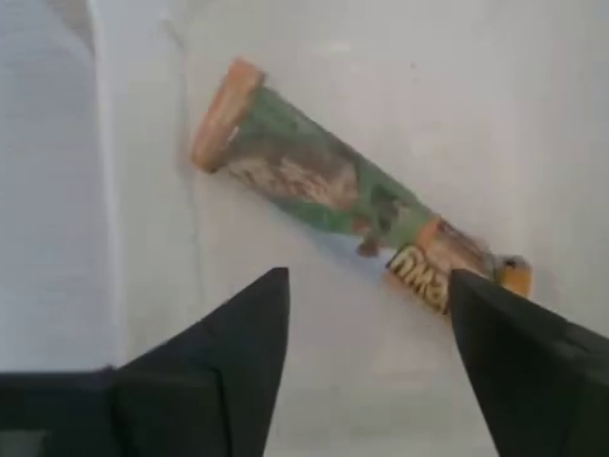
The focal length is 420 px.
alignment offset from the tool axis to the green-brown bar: 1 centimeter left and 2 centimeters up
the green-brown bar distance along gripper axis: 4 centimeters
